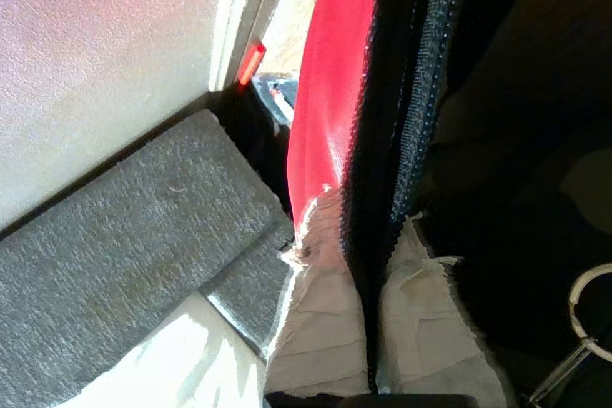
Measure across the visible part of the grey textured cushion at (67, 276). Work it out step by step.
Actual span ≈ 26.4 cm
Edge pixels: (31, 221), (120, 356)
Span in the image = √((120 - 31)² + (356 - 221)²) = 162 px
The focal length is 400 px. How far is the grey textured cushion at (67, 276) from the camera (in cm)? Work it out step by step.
Depth = focal length × actual span / span in the image = 400 × 26.4 / 162 = 65.2 cm
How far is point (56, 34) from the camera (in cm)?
25.4
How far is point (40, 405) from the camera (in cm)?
64.6
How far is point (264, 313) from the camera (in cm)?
77.9
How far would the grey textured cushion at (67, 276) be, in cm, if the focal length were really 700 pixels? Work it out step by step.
Depth = focal length × actual span / span in the image = 700 × 26.4 / 162 = 114.1 cm
